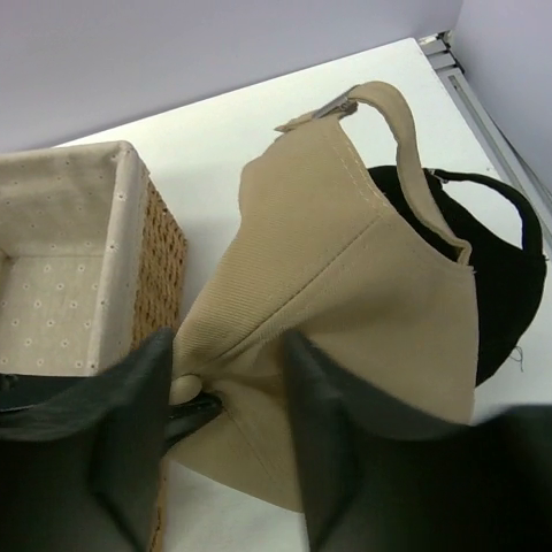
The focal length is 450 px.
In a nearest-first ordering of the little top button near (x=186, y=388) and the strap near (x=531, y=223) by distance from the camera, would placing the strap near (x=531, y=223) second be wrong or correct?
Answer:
correct
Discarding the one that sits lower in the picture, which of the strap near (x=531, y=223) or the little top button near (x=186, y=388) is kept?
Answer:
the strap
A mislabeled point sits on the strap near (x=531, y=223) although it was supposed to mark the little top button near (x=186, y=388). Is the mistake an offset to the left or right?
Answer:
right
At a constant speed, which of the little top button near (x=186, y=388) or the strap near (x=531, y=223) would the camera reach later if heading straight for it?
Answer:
the strap
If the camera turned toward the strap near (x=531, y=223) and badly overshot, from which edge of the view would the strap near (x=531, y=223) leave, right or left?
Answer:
left
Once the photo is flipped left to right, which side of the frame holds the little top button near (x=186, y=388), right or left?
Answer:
right
